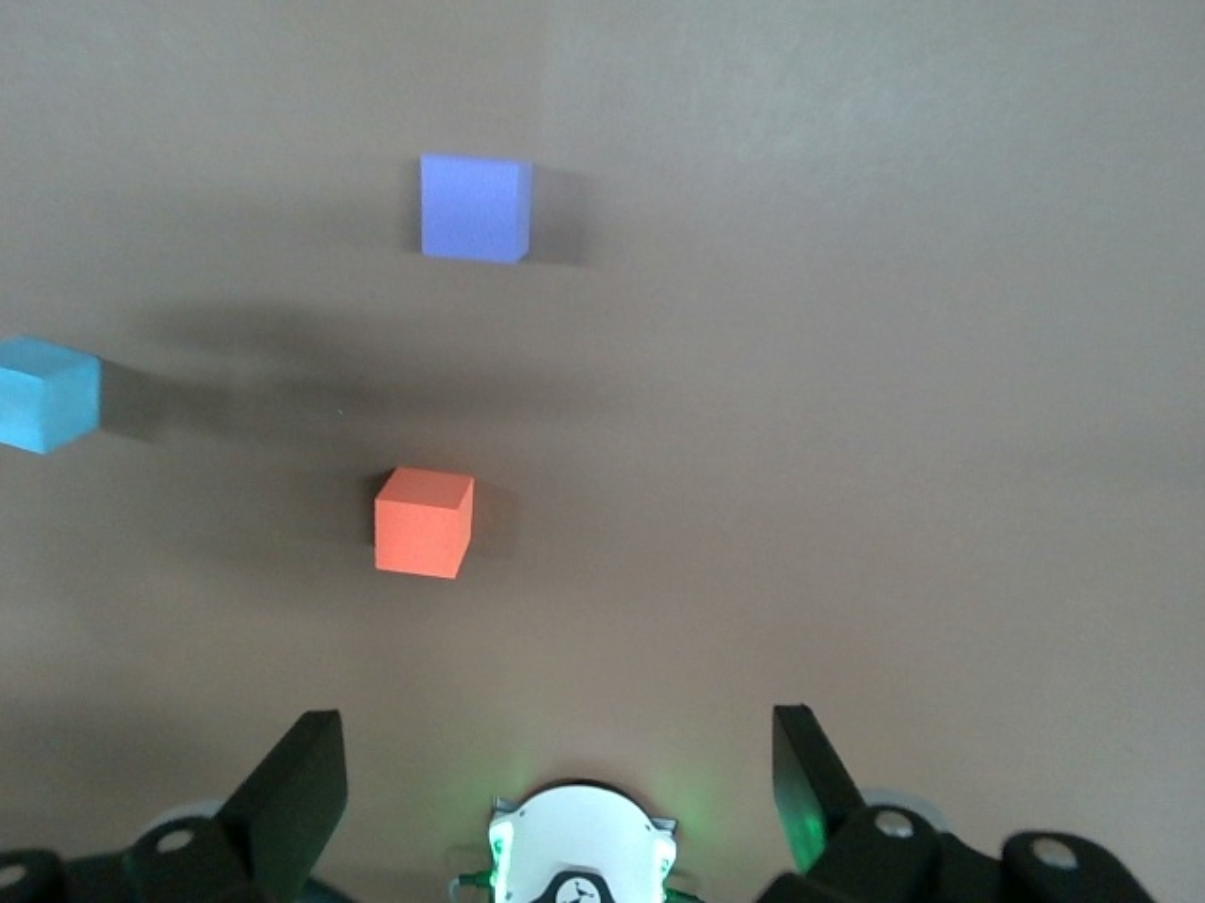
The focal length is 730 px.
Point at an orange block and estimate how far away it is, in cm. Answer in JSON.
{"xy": [424, 506], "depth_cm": 53.8}
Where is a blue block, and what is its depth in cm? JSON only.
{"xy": [475, 196], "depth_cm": 44.8}
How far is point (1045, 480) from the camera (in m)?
0.562
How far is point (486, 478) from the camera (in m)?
0.588
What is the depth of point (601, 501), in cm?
59.0
